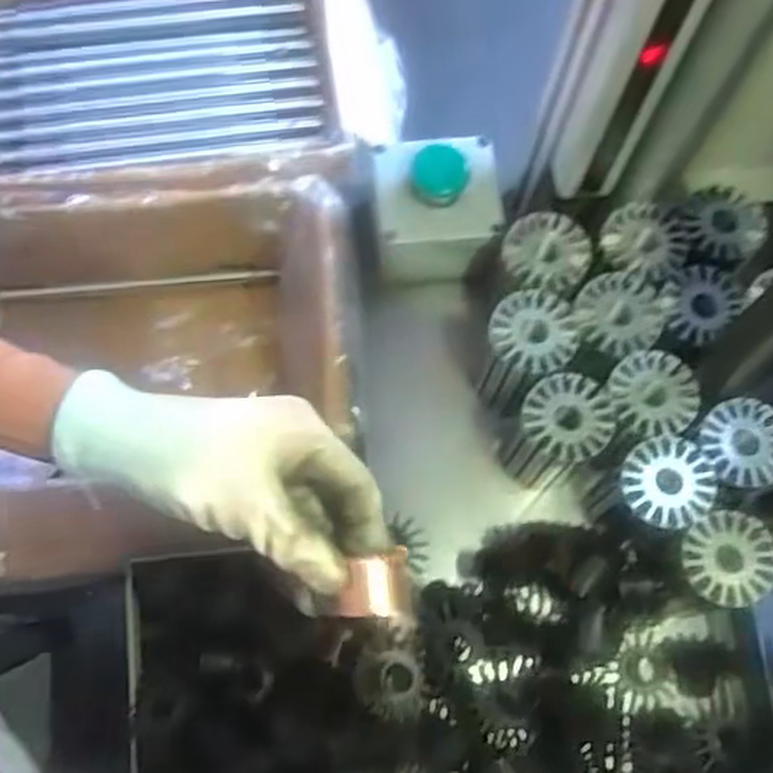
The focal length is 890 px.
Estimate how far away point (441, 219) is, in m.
0.555
